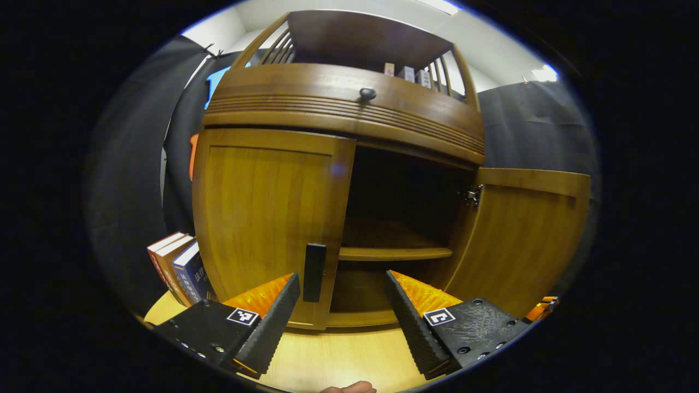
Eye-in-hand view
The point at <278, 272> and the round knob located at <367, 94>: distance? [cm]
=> 37.8 cm
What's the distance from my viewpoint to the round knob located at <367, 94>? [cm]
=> 22.5 cm
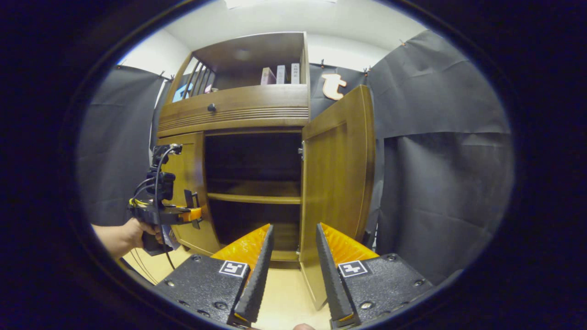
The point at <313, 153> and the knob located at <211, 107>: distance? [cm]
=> 34.1 cm
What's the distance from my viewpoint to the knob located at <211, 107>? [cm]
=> 35.5 cm
